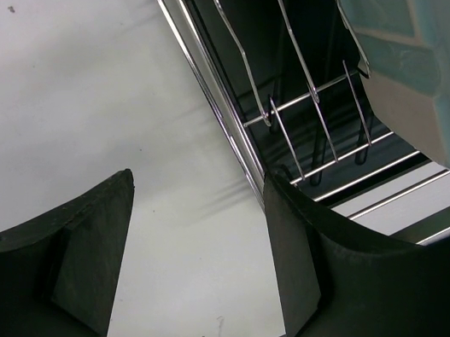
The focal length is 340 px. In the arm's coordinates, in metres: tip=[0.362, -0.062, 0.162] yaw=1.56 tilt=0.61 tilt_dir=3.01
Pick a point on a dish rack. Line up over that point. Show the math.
Dish rack: pixel (264, 33)
Spot straight below the gripper: (189, 114)
Gap right in the picture ≈ 0.058 m
Gap up in the picture ≈ 0.068 m
Picture right, in the arm's axes = (cos(yaw), sin(yaw)) = (cos(1.56), sin(1.56)) = (0.011, 1.000)
Picture up, in the arm's axes = (-sin(yaw), cos(yaw)) = (-1.000, 0.011)
Move = gap right × picture right + gap up × picture up = 0.058 × (0.011, 1.000) + 0.068 × (-1.000, 0.011) = (-0.067, 0.059) m
New position = tip + move = (0.362, -0.062) + (-0.067, 0.059) = (0.295, -0.003) m
Length of the move = √((-0.067)² + 0.059²) = 0.089 m
Already lined up (within 0.02 m)? 0.089 ≥ 0.02, so no
